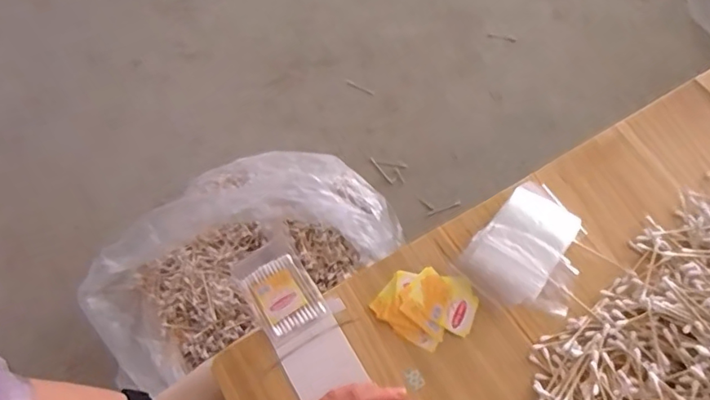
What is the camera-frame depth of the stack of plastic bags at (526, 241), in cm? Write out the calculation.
Opposite edges: (473, 236), (567, 311)
True size across the view ≈ 11.3 cm
Size in pixels = √((567 − 473)² + (311 − 236)²) = 120 px
Focal length ≈ 530 px
Distance from the camera = focal length × true size / size in pixels = 530 × 11.3 / 120 = 49.9 cm
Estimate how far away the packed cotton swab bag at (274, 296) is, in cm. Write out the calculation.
Opposite edges: (254, 251), (303, 329)
True size across the view ≈ 8.7 cm
Size in pixels = √((303 − 254)² + (329 − 251)²) = 92 px
Distance from the camera = focal length × true size / size in pixels = 530 × 8.7 / 92 = 50.1 cm
